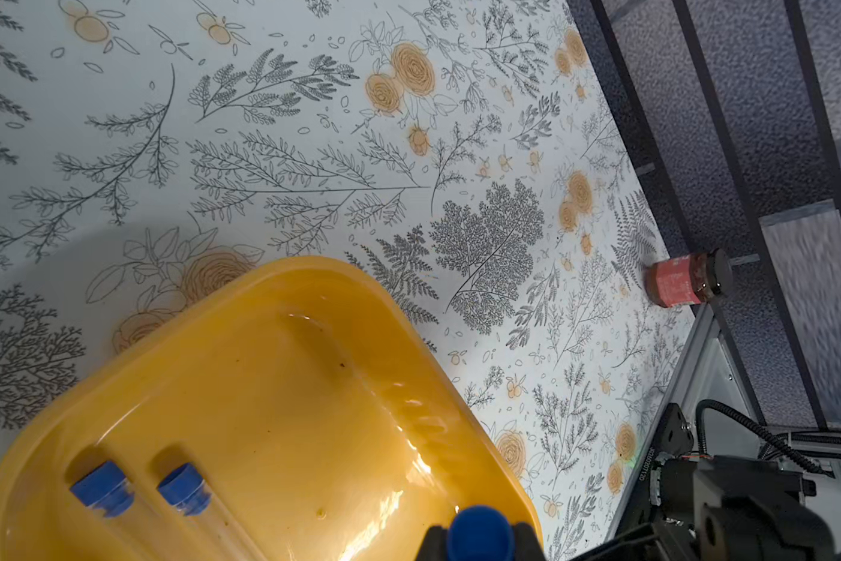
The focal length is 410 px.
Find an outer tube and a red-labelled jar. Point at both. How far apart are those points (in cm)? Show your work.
Outer tube: at (481, 540), depth ≈ 8.4 cm
Red-labelled jar: at (685, 280), depth ≈ 45.1 cm
Gap across the image ≈ 24.7 cm
Depth gap = 45.1 − 8.4 = 36.7 cm
Straight-line distance = √(gap across the image² + depth gap²) = √(24.7² + 36.7²) = 44.2 cm
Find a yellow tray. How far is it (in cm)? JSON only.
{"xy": [293, 387], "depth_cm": 22.6}
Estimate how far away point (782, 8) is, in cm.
44.0
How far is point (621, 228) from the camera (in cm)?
44.0
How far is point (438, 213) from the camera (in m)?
0.30
